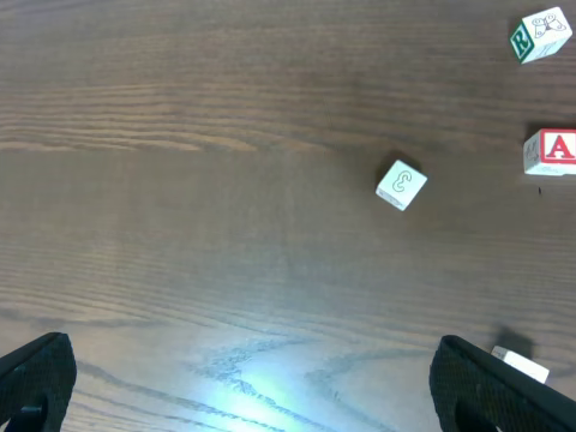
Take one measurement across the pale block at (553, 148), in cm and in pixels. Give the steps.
Actual span ≈ 3.7 cm
Edge pixels: (553, 130), (553, 174)
Span in the image = 174 - 130 = 44 px
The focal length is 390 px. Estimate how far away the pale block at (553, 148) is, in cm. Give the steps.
Depth = focal length * actual span / span in the image = 390 * 3.7 / 44 = 32.8 cm
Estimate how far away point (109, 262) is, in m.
0.415
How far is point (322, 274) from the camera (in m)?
0.365
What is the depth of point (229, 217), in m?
0.395
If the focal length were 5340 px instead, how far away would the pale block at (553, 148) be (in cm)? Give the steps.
Depth = focal length * actual span / span in the image = 5340 * 3.7 / 44 = 449.0 cm
